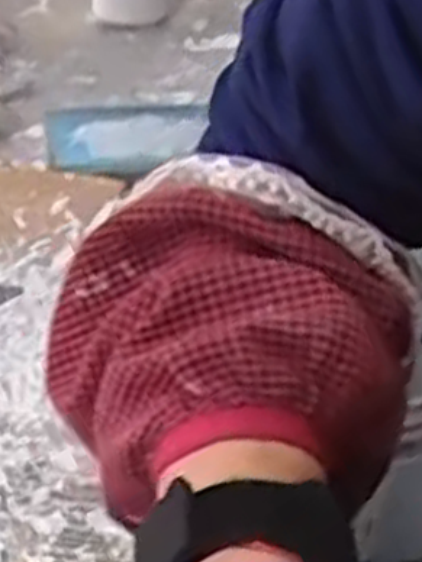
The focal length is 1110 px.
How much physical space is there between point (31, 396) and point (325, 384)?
0.269 m

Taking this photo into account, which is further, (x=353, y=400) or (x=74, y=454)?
(x=74, y=454)

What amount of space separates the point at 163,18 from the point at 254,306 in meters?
0.717

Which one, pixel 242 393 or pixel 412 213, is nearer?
pixel 242 393

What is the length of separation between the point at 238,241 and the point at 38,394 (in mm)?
249

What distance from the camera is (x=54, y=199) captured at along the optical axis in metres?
0.708

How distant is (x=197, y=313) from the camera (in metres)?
0.322

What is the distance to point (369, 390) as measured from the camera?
0.319 metres

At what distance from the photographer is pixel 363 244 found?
336 mm

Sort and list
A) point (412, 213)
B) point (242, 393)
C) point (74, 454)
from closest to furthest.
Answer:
point (242, 393), point (412, 213), point (74, 454)

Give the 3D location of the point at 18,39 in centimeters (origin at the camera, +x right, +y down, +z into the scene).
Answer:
(-16.2, -20.1, 96.0)

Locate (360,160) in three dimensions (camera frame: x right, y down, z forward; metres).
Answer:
(0.044, -0.035, 0.336)

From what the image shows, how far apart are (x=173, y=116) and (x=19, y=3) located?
29.2 centimetres

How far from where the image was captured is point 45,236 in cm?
66.9

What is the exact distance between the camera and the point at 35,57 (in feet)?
3.047

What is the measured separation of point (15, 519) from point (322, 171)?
231 millimetres

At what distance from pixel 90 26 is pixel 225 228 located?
2.294ft

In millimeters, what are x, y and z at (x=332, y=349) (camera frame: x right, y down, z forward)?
(34, 19, 312)

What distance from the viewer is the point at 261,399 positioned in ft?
1.008

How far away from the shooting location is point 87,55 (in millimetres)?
934

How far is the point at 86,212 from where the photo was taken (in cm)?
69.0

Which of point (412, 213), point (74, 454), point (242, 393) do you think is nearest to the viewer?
point (242, 393)
